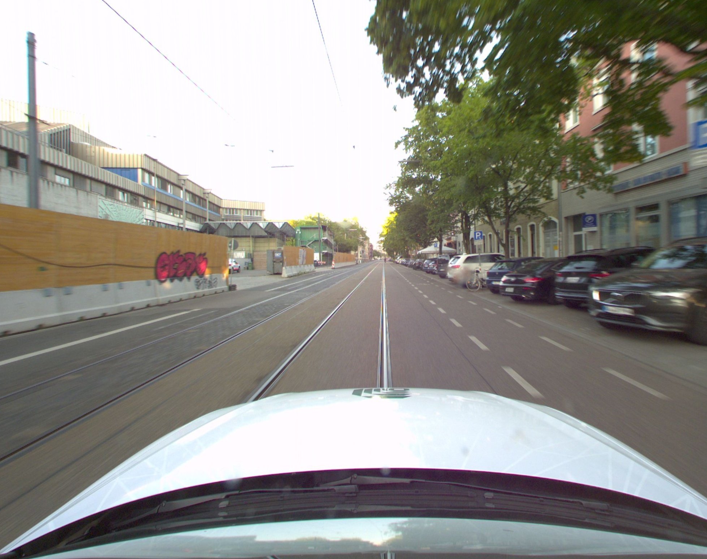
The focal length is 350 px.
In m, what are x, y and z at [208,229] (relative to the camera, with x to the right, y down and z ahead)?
(-28.68, -10.04, 71.40)

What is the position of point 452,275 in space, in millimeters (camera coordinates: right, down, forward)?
(5090, -219, 17431)

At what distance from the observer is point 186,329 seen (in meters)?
8.43

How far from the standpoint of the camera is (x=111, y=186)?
41465mm

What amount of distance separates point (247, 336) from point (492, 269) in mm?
10217

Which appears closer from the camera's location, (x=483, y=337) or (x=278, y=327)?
(x=483, y=337)

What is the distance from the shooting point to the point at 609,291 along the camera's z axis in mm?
6164

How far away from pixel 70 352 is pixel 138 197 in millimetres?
48709

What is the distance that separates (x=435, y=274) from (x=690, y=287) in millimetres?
26445

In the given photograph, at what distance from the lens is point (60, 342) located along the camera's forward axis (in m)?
7.64

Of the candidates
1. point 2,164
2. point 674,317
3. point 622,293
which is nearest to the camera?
point 674,317

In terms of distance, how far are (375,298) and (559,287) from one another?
635 centimetres

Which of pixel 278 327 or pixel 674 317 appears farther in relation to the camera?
pixel 278 327

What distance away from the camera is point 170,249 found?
14.9 m

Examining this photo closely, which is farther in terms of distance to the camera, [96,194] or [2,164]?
[96,194]

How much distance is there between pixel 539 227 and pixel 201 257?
809 inches

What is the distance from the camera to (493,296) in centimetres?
1332

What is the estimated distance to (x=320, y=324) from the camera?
8484mm

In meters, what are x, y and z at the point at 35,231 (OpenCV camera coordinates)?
(-8.00, -1.23, 9.35)

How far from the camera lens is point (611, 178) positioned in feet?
40.9

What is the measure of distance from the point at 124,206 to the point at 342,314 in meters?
44.9

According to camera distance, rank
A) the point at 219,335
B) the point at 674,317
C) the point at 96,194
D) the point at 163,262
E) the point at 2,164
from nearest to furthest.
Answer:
the point at 674,317 → the point at 219,335 → the point at 163,262 → the point at 2,164 → the point at 96,194

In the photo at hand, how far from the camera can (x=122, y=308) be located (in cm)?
1224
